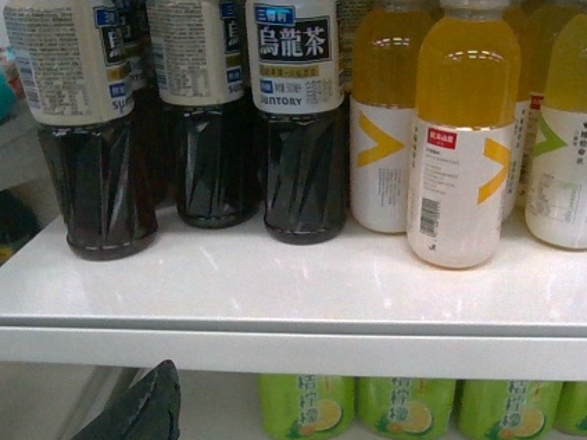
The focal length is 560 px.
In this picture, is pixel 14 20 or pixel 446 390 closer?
pixel 14 20

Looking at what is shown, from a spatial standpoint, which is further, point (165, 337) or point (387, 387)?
point (387, 387)

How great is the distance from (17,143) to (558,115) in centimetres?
47.0

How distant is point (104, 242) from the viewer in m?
0.404

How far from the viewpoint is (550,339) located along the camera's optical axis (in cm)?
30.9

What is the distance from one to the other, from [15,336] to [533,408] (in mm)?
444

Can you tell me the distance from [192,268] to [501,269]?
215 mm

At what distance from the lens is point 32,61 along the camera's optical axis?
0.352 metres

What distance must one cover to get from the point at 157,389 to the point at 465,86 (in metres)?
0.278

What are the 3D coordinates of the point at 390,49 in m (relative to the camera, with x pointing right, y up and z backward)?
(0.064, 0.112, -0.366)

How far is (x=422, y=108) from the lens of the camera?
33.9cm

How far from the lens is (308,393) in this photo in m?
0.532

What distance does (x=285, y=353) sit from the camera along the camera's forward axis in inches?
13.19

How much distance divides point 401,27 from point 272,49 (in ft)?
0.282

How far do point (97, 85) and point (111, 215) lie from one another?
0.089m

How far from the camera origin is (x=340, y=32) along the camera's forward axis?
36.9cm

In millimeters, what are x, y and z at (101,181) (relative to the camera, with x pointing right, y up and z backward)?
(-126, 25, -386)

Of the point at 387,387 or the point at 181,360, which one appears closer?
the point at 181,360

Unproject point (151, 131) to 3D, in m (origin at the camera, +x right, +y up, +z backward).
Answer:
(-0.104, 0.065, -0.429)

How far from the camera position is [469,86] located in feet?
1.042

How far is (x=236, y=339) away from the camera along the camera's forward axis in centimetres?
33.7
